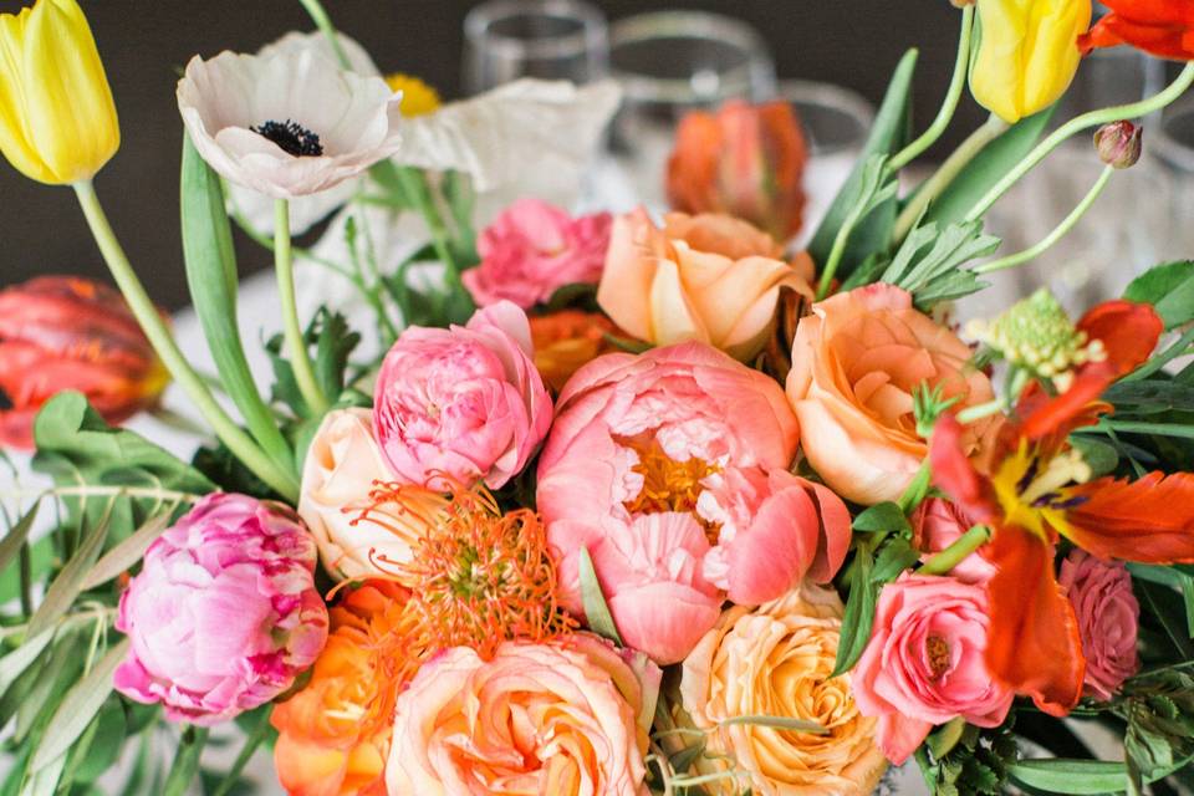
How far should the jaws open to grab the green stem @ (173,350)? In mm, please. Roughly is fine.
7 millimeters
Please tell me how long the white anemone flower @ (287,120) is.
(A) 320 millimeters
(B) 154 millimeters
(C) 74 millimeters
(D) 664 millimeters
C
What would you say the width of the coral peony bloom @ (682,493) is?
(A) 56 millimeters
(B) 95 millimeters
B
